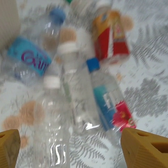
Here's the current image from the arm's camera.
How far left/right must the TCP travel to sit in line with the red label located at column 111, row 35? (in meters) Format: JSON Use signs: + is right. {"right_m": 0.075}
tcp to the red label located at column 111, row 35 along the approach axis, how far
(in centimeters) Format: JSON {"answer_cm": 19.3}
